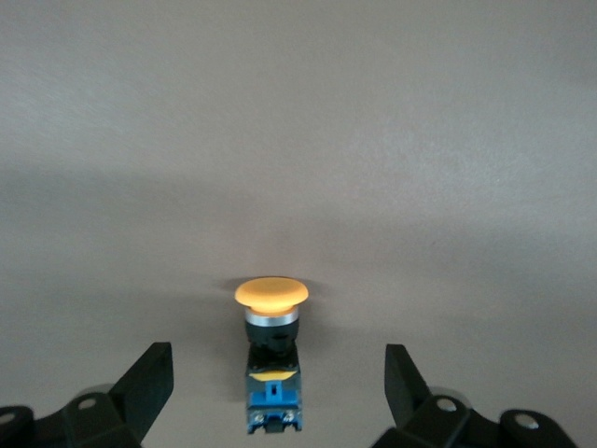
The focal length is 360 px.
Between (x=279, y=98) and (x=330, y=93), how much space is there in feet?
0.09

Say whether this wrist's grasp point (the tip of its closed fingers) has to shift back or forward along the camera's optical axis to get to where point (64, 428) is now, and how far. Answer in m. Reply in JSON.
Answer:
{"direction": "back", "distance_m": 0.069}

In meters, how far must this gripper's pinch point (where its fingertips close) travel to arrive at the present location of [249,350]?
0.04

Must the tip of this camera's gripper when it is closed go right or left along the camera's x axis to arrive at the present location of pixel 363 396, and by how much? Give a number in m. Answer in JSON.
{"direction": "right", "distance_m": 0.049}

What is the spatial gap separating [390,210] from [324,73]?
0.275 ft

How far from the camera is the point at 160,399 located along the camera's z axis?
0.14 meters

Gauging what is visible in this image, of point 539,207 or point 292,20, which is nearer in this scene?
point 292,20

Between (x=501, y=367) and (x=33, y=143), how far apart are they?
30.2cm

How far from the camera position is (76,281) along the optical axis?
0.661 ft

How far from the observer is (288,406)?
0.18 meters

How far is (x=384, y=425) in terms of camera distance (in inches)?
8.97

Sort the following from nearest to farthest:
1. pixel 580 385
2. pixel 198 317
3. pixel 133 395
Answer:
pixel 133 395 < pixel 198 317 < pixel 580 385

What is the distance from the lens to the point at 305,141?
19.8cm

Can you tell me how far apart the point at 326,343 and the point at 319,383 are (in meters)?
0.03

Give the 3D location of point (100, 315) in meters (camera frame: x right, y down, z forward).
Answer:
(-0.115, 0.050, 0.205)

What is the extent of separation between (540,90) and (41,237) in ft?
0.95

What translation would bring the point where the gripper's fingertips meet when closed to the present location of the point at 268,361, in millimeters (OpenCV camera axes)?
(-7, 7, 22)

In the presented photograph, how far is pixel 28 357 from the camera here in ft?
0.68

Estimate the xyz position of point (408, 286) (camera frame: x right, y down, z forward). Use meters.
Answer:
(0.063, 0.035, 0.215)

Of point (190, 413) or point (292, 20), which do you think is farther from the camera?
point (190, 413)

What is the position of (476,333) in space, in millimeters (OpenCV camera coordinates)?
(108, 65, 222)

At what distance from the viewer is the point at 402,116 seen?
200 mm

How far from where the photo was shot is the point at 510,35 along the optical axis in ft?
0.65

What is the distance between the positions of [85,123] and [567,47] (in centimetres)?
26.7

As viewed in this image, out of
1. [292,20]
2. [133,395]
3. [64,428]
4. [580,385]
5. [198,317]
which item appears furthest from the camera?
[580,385]

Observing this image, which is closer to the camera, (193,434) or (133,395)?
(133,395)

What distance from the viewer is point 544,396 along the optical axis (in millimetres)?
232
